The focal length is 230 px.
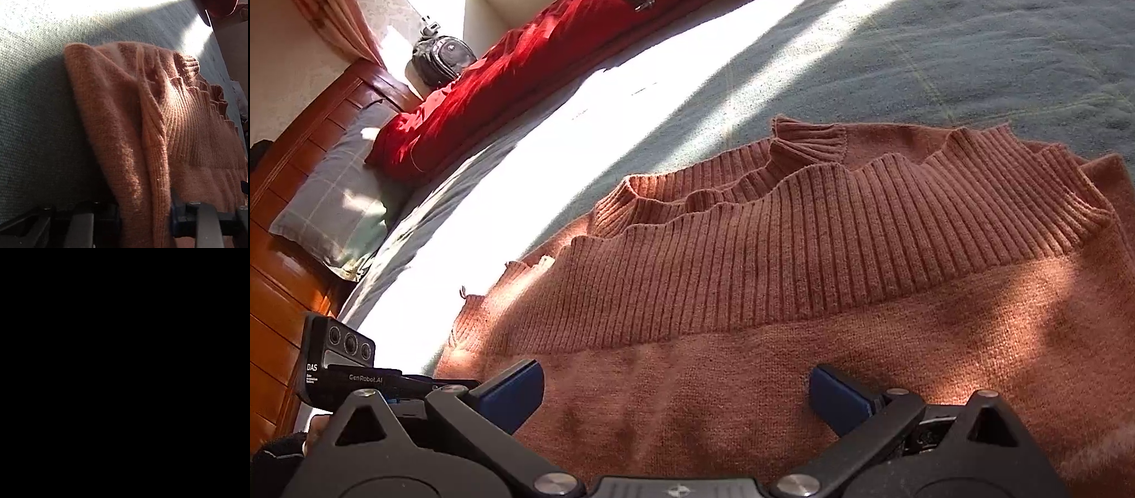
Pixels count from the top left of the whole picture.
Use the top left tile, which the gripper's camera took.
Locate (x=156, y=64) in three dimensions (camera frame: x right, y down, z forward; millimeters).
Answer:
(24, -46, 171)

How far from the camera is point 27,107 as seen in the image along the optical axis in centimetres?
9.8

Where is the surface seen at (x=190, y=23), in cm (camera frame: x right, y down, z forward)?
(14.2, -22.2, 45.9)

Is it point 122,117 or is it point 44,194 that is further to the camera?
point 122,117

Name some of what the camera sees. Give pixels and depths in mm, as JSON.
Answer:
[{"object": "sweater", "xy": [151, 120], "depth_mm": 125}]

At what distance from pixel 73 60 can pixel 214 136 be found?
0.190 meters

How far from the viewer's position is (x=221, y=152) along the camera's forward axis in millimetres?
266

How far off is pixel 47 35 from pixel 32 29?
1.1 cm

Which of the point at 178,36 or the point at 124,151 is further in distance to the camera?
the point at 178,36

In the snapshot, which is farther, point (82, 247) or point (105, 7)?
point (105, 7)

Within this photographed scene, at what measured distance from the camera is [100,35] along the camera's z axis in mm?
164

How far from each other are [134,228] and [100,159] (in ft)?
0.120

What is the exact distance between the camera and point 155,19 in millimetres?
278

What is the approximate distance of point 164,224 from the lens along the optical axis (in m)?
0.102

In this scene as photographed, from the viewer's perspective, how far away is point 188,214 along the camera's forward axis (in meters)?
0.098

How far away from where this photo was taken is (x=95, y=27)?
0.161 metres

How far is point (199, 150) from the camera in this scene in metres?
0.200

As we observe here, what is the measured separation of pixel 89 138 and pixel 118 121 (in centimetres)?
1.6
